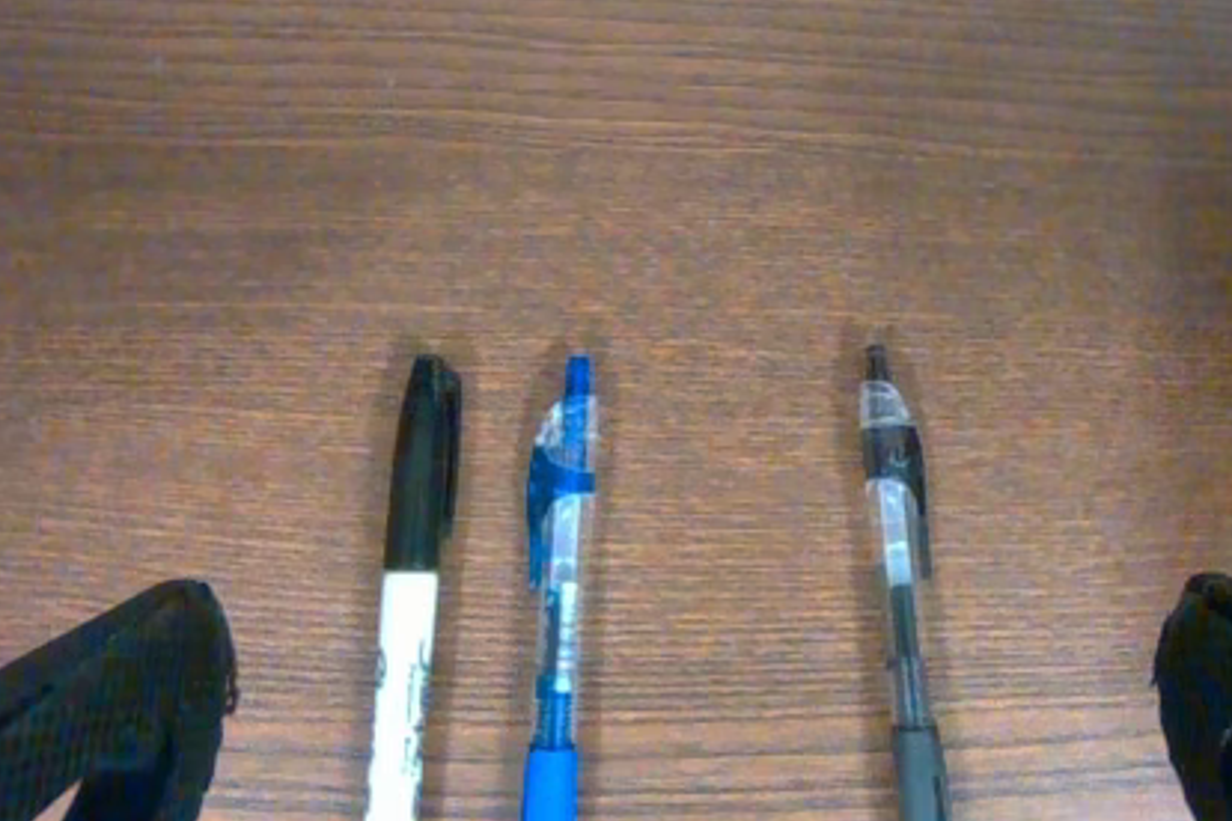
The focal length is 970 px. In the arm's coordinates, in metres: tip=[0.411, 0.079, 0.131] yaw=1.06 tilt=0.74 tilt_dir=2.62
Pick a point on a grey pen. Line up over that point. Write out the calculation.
Grey pen: at (891, 435)
Where the gripper would land: (698, 597)
Error right in the picture ≈ 0.045 m
Error up in the picture ≈ 0.038 m
Picture right, in the arm's axes = (cos(yaw), sin(yaw)) = (cos(1.06), sin(1.06)) = (0.489, 0.872)
Picture up, in the arm's axes = (-sin(yaw), cos(yaw)) = (-0.872, 0.489)
Move = error right × picture right + error up × picture up = 0.045 × (0.489, 0.872) + 0.038 × (-0.872, 0.489) = (-0.011, 0.058) m
New position = tip + move = (0.411, 0.079) + (-0.011, 0.058) = (0.400, 0.137) m
Length of the move = √((-0.011)² + 0.058²) = 0.059 m
Already lined up (within 0.02 m)? 0.059 ≥ 0.02, so no
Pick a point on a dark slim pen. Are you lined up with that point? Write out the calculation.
Dark slim pen: at (432, 403)
Where the gripper would land: (698, 597)
Error right in the picture ≈ -0.065 m
Error up in the picture ≈ 0.044 m
Picture right, in the arm's axes = (cos(yaw), sin(yaw)) = (cos(1.06), sin(1.06)) = (0.489, 0.872)
Picture up, in the arm's axes = (-sin(yaw), cos(yaw)) = (-0.872, 0.489)
Move = error right × picture right + error up × picture up = -0.065 × (0.489, 0.872) + 0.044 × (-0.872, 0.489) = (-0.070, -0.035) m
New position = tip + move = (0.411, 0.079) + (-0.070, -0.035) = (0.341, 0.044) m
Length of the move = √((-0.070)² + (-0.035)²) = 0.078 m
Lined up (within 0.02 m)? 0.078 ≥ 0.02, so no
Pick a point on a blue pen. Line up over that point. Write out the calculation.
Blue pen: at (560, 510)
Where the gripper would land: (698, 597)
Error right in the picture ≈ -0.033 m
Error up in the picture ≈ 0.019 m
Picture right, in the arm's axes = (cos(yaw), sin(yaw)) = (cos(1.06), sin(1.06)) = (0.489, 0.872)
Picture up, in the arm's axes = (-sin(yaw), cos(yaw)) = (-0.872, 0.489)
Move = error right × picture right + error up × picture up = -0.033 × (0.489, 0.872) + 0.019 × (-0.872, 0.489) = (-0.033, -0.019) m
New position = tip + move = (0.411, 0.079) + (-0.033, -0.019) = (0.378, 0.060) m
Length of the move = √((-0.033)² + (-0.019)²) = 0.038 m
Already lined up (within 0.02 m)? 0.038 ≥ 0.02, so no
